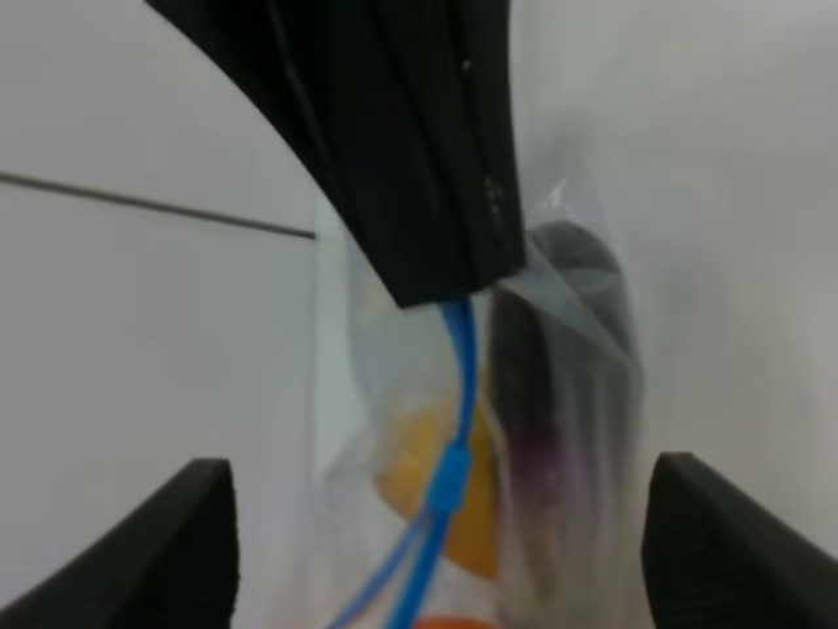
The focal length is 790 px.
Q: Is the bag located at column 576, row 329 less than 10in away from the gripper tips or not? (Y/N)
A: Y
